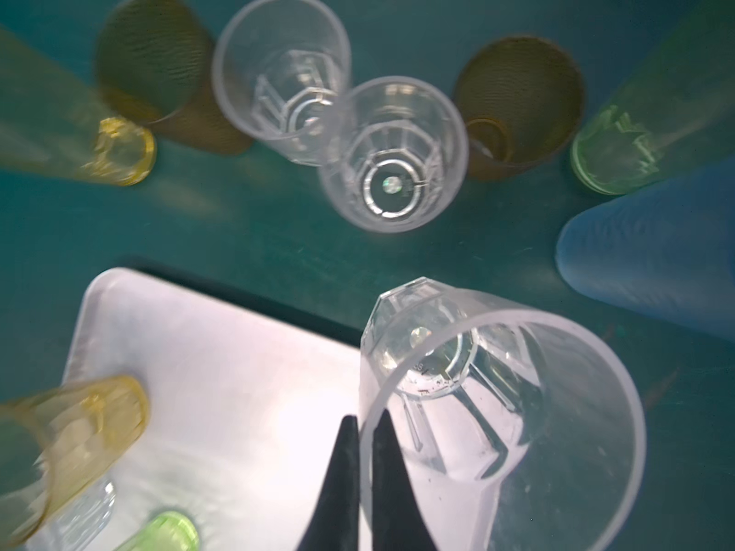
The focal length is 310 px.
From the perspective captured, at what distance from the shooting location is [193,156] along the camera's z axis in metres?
0.272

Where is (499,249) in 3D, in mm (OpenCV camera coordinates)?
(106, -21, 254)

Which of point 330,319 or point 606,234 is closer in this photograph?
point 606,234

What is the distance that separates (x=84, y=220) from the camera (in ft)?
0.930

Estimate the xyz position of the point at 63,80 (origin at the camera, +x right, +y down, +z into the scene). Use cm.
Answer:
(-20.5, -12.2, 19.1)

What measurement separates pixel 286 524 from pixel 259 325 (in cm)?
16.0

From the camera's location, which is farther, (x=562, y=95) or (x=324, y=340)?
(x=324, y=340)

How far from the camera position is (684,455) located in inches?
9.84

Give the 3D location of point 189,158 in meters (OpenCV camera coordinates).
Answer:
(-0.165, -0.102, 0.272)

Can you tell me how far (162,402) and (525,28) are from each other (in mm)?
434

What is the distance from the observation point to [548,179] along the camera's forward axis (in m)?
0.249

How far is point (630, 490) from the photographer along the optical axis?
9.5 centimetres

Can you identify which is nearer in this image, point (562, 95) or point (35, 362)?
point (562, 95)

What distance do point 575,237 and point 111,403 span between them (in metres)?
0.373

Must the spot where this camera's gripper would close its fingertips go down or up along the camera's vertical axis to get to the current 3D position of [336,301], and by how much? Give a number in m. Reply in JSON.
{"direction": "up", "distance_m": 0.024}

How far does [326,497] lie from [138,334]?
11.58 inches

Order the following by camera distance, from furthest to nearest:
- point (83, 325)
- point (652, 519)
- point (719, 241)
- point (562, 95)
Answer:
point (83, 325)
point (652, 519)
point (562, 95)
point (719, 241)

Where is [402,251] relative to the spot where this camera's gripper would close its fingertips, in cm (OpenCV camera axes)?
(3.4, -6.4, 16.3)

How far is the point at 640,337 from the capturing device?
0.815 ft

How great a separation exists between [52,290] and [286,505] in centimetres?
29.1

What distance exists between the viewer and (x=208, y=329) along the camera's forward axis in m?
0.274

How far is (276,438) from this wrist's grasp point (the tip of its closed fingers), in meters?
0.210

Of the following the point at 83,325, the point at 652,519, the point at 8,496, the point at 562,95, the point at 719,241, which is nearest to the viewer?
the point at 719,241

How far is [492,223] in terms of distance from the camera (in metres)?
0.254

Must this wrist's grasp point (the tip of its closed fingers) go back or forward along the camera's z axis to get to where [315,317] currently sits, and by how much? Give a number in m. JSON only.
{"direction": "forward", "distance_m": 0.171}

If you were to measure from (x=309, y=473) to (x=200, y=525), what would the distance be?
0.365ft

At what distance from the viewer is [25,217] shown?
0.948 ft
